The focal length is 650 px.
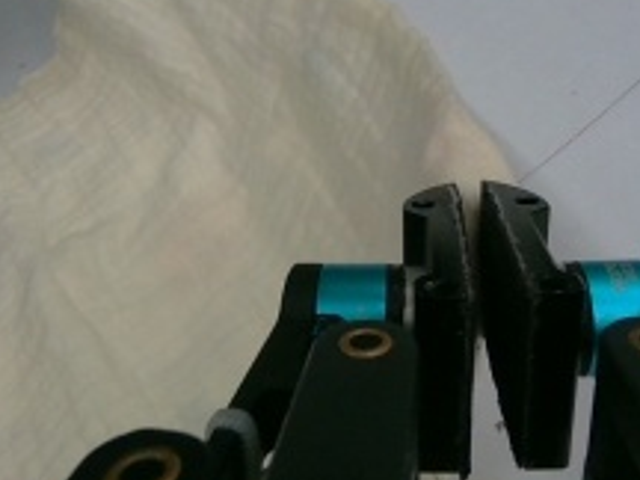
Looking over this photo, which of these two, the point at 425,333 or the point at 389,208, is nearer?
the point at 425,333

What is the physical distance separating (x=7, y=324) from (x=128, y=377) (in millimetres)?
59

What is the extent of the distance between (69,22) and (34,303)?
0.131m

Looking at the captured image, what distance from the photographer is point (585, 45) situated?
0.750 ft

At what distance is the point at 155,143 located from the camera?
0.881ft

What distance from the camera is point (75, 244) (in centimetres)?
25.2

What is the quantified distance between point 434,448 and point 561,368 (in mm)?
18

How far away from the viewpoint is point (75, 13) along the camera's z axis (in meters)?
0.285

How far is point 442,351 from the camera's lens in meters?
0.077

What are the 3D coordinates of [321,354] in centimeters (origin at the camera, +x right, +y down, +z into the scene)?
(0.0, 1.2, 6.8)

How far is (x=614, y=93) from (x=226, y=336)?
155mm

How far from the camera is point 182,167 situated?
10.12 inches

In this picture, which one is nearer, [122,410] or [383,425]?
[383,425]

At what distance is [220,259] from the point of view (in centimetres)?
22.7

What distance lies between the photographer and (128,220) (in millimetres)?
251

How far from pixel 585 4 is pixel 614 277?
0.202 meters

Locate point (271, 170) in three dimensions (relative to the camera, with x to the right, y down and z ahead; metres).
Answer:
(-0.017, -0.025, 0.234)

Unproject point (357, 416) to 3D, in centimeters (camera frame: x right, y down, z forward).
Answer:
(0.3, 1.6, 5.9)

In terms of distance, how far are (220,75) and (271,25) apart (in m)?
0.034

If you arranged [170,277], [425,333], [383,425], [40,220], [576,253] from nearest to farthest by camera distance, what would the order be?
[383,425]
[425,333]
[576,253]
[170,277]
[40,220]

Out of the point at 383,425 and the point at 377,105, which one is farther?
the point at 377,105

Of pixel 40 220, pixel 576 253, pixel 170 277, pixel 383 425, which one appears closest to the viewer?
pixel 383 425

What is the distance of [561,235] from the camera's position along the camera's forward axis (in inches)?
7.47
